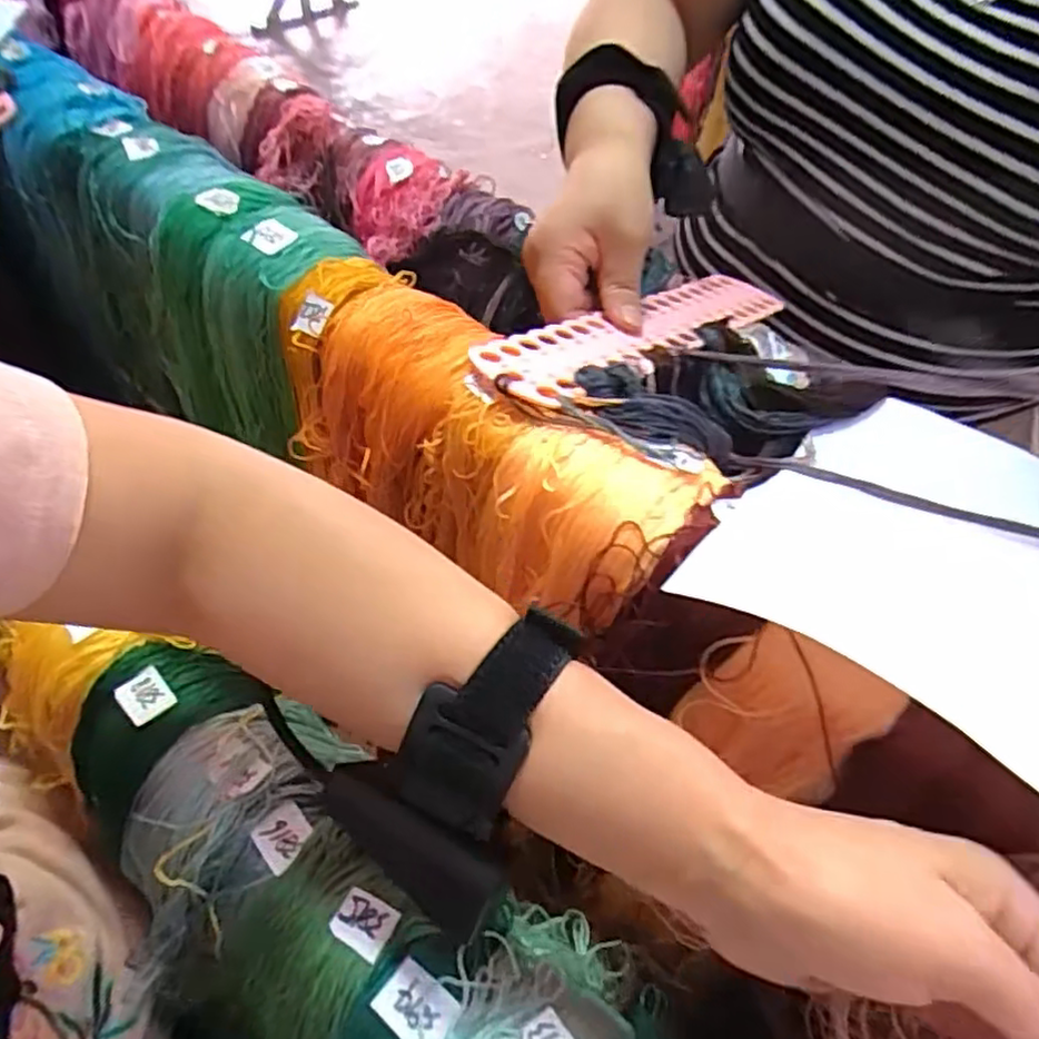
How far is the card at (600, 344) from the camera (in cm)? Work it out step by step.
Endpoints: (473, 392), (780, 301)
Physical size: about 19.6 cm
Size in pixels = sqrt((780 - 473)^2 + (392 - 301)^2) = 320 px
Focal length: about 740 px
Distance from the camera = focal length * physical size / size in pixels = 740 * 19.6 / 320 = 45.3 cm
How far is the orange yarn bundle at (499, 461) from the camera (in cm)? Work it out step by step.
Endpoints: (300, 281), (701, 533)
Physical size: about 24.2 cm
Size in pixels = sqrt((701 - 300)^2 + (533 - 281)^2) = 474 px
Distance from the camera = focal length * physical size / size in pixels = 740 * 24.2 / 474 = 37.8 cm
